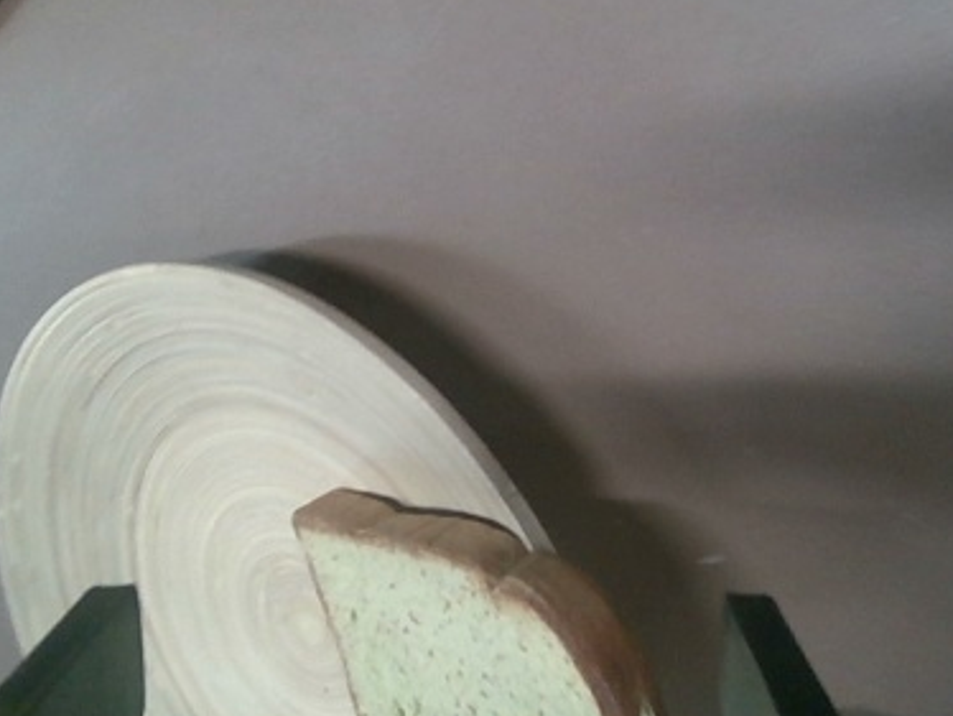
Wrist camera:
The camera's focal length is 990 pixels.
For the jaws to reach the bread, they need to travel 0.9 centimetres right, 6.5 centimetres down and 9.5 centimetres forward.
